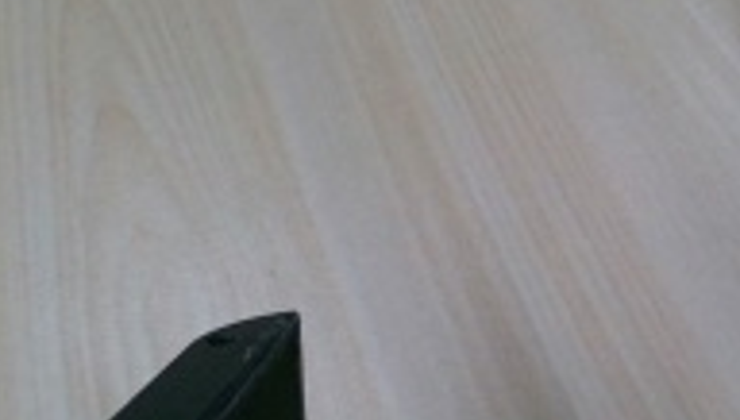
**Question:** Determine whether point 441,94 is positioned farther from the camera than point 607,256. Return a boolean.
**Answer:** True

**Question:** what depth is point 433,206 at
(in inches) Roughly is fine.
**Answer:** 7

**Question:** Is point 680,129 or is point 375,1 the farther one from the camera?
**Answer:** point 375,1

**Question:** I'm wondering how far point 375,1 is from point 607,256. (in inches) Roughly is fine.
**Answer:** 3

